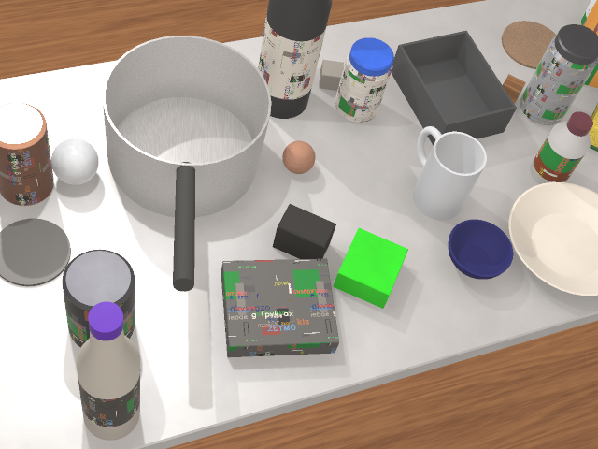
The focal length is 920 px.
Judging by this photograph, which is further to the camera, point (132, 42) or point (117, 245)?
point (132, 42)

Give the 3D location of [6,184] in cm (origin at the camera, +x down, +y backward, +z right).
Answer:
(-4.7, -107.6, -34.4)

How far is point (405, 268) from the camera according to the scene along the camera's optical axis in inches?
45.09

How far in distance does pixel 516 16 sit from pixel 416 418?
2.740 feet

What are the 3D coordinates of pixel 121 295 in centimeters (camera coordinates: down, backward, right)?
(7.3, -94.6, -18.4)

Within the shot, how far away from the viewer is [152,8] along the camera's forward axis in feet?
7.685

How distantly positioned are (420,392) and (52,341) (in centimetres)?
102.5

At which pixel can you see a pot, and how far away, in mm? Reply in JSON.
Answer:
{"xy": [185, 123], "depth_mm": 1212}

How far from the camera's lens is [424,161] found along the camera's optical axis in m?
1.206

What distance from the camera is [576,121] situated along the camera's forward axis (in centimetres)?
116.7

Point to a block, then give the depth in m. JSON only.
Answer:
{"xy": [303, 234], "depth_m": 1.092}

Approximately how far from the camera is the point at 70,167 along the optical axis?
109.7 centimetres

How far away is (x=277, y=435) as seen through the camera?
1784 millimetres

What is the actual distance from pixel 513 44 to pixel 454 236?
38.7 centimetres

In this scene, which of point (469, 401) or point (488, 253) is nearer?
point (488, 253)

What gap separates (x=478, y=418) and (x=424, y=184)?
858 millimetres

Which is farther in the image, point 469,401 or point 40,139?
point 469,401

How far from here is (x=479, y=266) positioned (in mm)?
1159

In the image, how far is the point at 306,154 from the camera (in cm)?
116.8
